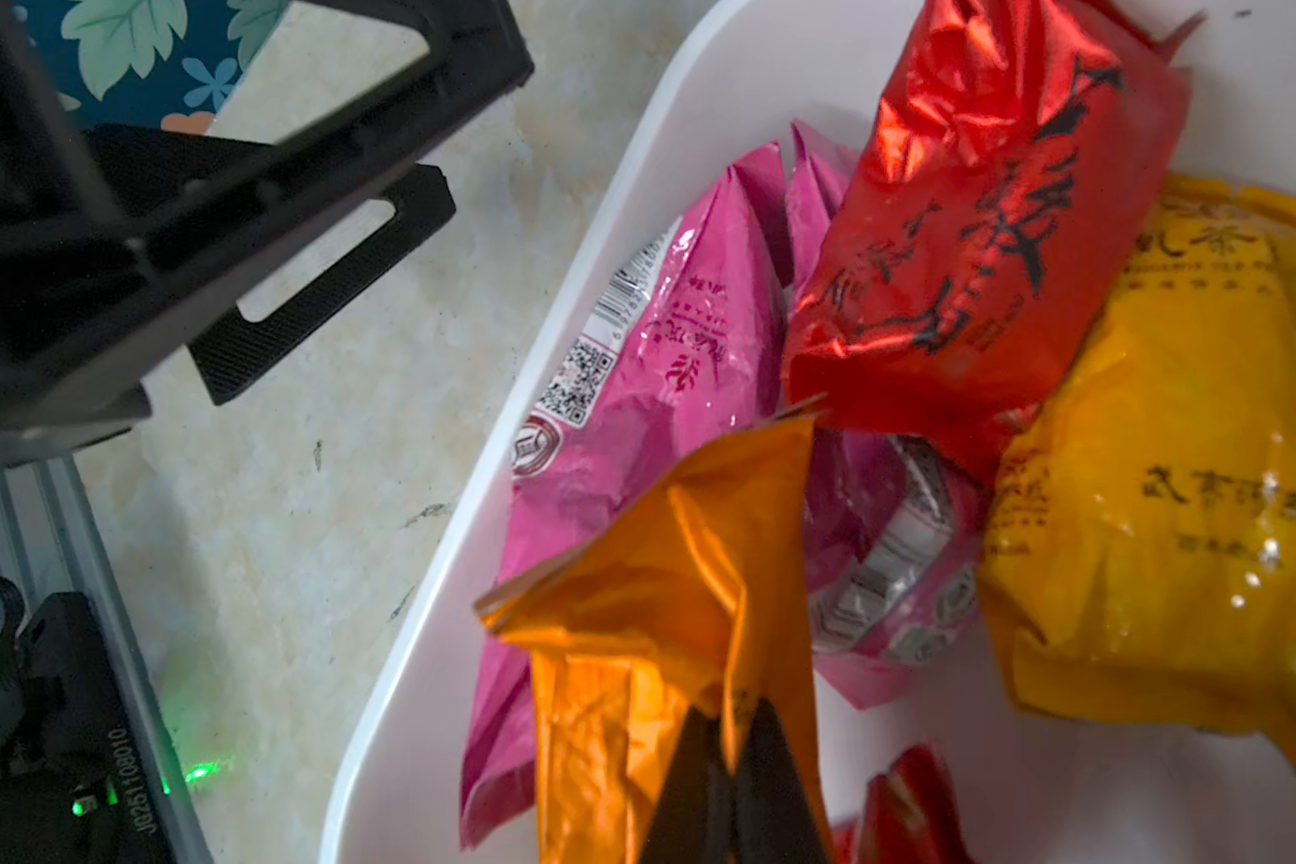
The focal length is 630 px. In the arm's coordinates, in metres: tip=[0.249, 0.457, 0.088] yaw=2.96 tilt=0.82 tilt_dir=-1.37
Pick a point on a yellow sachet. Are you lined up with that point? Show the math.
Yellow sachet: pixel (1173, 570)
Where the gripper would land if lowered vertically: (804, 674)
Gap right in the picture ≈ 0.069 m
Gap up in the picture ≈ 0.024 m
Picture right, in the arm's axes = (cos(yaw), sin(yaw)) = (cos(2.96), sin(2.96)) = (-0.984, 0.181)
Picture up, in the arm's axes = (-sin(yaw), cos(yaw)) = (-0.181, -0.984)
Move = gap right · picture right + gap up · picture up = 0.069 · (-0.984, 0.181) + 0.024 · (-0.181, -0.984) = (-0.072, -0.011) m
New position = tip + move = (0.249, 0.457) + (-0.072, -0.011) = (0.177, 0.446) m
Length of the move = √((-0.072)² + (-0.011)²) = 0.073 m
Lined up (within 0.02 m)? 0.073 ≥ 0.02, so no
